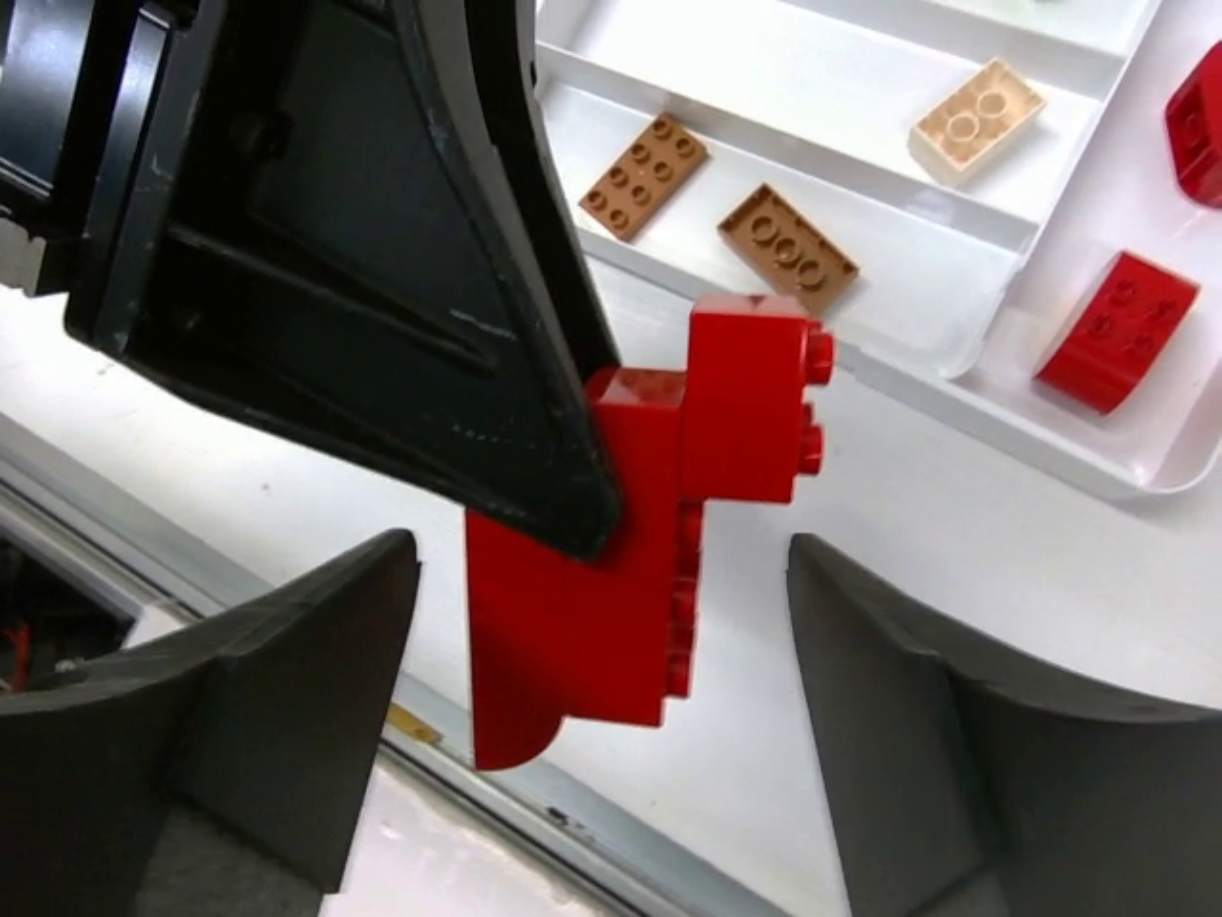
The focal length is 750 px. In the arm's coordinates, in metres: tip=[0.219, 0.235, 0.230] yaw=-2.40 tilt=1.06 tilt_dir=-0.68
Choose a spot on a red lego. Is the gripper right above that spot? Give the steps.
Red lego: at (1138, 304)
Spot straight below the gripper: (598, 549)
Gap right in the picture ≈ 0.166 m
Gap up in the picture ≈ 0.101 m
Picture right, in the arm's axes = (cos(yaw), sin(yaw)) = (cos(-2.40), sin(-2.40)) = (-0.737, -0.675)
Picture up, in the arm's axes = (-sin(yaw), cos(yaw)) = (0.675, -0.737)
Move = gap right × picture right + gap up × picture up = 0.166 × (-0.737, -0.675) + 0.101 × (0.675, -0.737) = (-0.054, -0.186) m
Target = tip + move = (0.219, 0.235) + (-0.054, -0.186) = (0.165, 0.049) m
Length of the move = √((-0.054)² + (-0.186)²) = 0.194 m
Lined up (within 0.02 m)? 0.194 ≥ 0.02, so no
